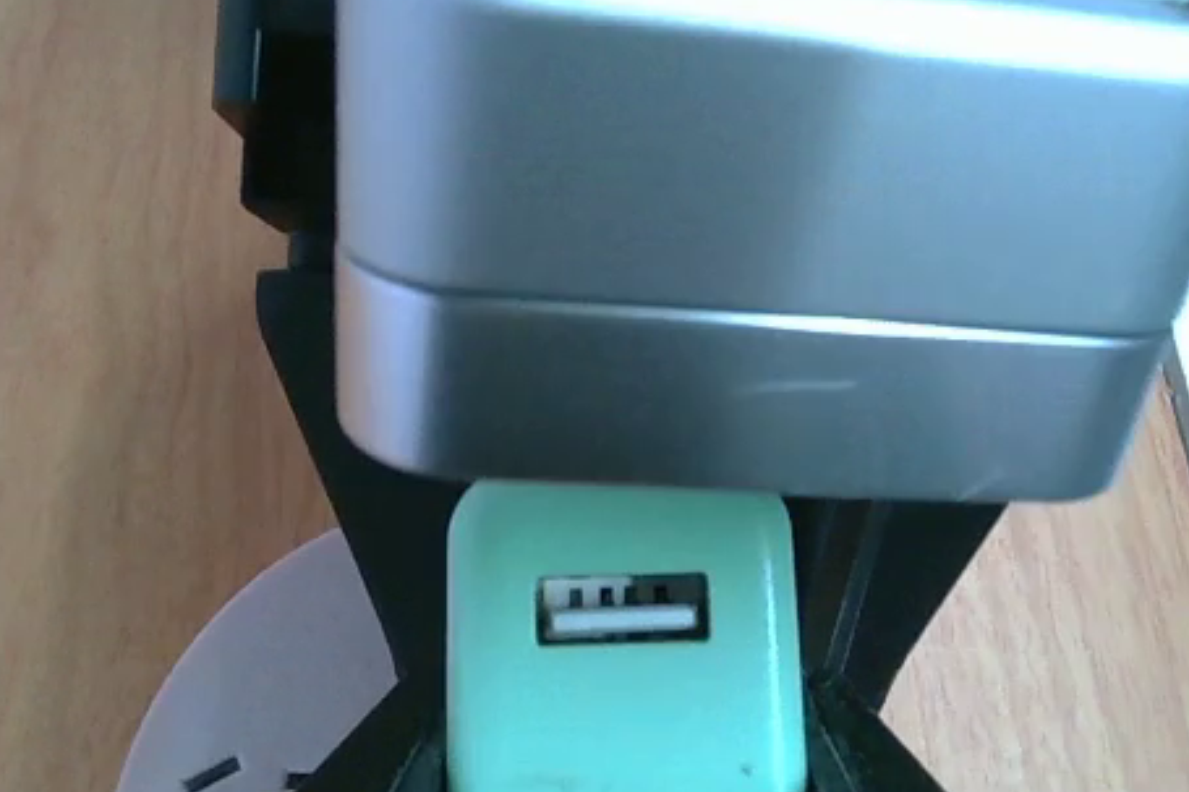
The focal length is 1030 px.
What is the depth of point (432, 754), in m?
0.08
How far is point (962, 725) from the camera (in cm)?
18.3
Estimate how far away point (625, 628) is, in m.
0.07
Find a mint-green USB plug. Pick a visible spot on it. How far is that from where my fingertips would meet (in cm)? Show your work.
Where the fingertips would meet: pixel (630, 726), depth ≈ 9.5 cm
Mint-green USB plug: pixel (623, 657), depth ≈ 7.3 cm
Ahead = object depth − fingertip depth = 7.3 − 9.5 = -2.2 cm
Right of the fingertips ≈ -0.1 cm
Down from the fingertips ≈ -1.3 cm
Distance = √(ahead² + right² + down²) = √((-2.2)² + (-0.1)² + (-1.3)²) = 2.6 cm
